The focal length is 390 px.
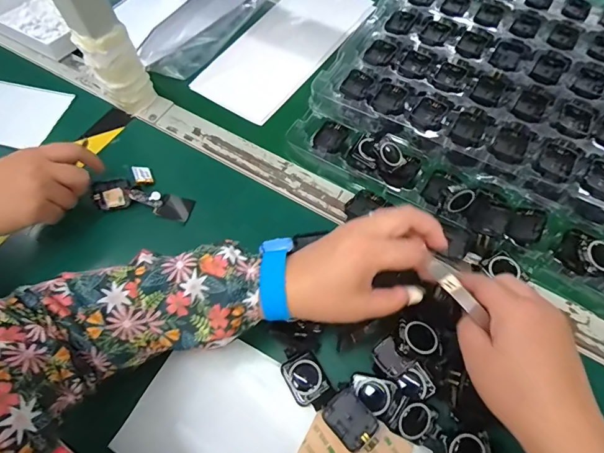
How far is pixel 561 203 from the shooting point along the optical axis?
39.2 centimetres

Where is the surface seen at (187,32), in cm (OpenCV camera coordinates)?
(-17.5, -29.7, 59.3)

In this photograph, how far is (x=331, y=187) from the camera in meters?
0.44

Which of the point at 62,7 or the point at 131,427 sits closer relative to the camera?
the point at 131,427

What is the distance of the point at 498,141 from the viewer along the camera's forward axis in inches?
16.39

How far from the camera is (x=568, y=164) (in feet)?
1.30

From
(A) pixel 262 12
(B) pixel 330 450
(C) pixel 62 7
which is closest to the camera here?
(B) pixel 330 450

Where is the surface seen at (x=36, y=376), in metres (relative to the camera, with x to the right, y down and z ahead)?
(-0.169, 0.095, 0.246)

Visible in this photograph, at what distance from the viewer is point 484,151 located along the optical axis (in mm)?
413

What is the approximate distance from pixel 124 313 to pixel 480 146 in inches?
14.95

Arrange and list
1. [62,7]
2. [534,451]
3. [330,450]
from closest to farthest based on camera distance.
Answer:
[534,451] < [330,450] < [62,7]

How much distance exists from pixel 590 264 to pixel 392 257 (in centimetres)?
21.2

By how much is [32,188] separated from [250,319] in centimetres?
24.9

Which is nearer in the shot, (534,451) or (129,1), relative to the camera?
(534,451)

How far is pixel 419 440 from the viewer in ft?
1.01

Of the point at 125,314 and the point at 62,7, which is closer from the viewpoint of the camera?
the point at 125,314

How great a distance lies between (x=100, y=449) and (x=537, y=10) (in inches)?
27.54

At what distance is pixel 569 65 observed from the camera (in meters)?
0.46

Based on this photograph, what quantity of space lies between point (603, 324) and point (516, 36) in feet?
1.18

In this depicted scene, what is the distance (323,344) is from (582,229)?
10.88 inches

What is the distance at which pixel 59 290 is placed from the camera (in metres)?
0.28

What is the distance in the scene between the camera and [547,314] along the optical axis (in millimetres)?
246

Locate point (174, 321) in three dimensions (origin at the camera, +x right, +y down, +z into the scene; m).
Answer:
(-0.096, 0.071, 0.289)
